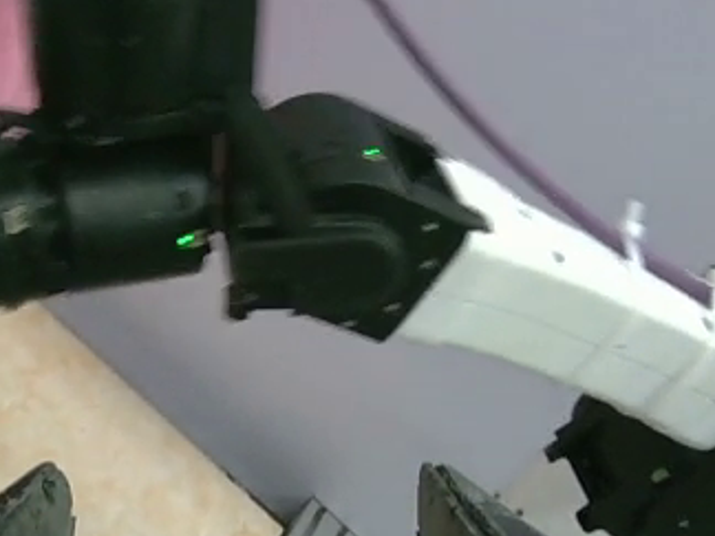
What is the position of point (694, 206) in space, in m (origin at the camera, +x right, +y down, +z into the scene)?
(0.247, -0.043, 0.686)

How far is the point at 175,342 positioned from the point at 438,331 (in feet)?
1.867

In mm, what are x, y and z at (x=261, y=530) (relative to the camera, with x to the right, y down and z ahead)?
(-90, 246, 784)

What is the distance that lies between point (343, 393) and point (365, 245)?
567 mm

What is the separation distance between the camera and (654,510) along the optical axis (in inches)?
16.28

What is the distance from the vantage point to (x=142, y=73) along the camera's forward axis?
249mm

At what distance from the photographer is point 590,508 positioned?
1.435 ft

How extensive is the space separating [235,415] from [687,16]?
0.518m

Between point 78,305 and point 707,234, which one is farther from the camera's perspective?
point 78,305

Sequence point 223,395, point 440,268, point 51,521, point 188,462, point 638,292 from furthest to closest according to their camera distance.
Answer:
point 223,395 > point 188,462 > point 638,292 > point 440,268 > point 51,521

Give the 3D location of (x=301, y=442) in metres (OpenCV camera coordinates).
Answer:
(-0.057, 0.175, 0.854)

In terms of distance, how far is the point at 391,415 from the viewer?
0.823m

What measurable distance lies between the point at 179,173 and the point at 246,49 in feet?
0.146

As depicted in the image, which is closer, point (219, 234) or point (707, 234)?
point (219, 234)

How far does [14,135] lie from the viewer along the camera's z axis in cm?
27.0

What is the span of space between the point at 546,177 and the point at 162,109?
0.490 m

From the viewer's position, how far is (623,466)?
431 millimetres

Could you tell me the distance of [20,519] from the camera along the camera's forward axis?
0.108 metres

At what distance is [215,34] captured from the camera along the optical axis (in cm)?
25.3

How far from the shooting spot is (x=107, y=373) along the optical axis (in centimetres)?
80.2

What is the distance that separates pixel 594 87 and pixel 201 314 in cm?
40.1

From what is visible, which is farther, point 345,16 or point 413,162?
point 345,16

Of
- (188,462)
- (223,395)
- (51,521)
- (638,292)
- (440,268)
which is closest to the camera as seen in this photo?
(51,521)
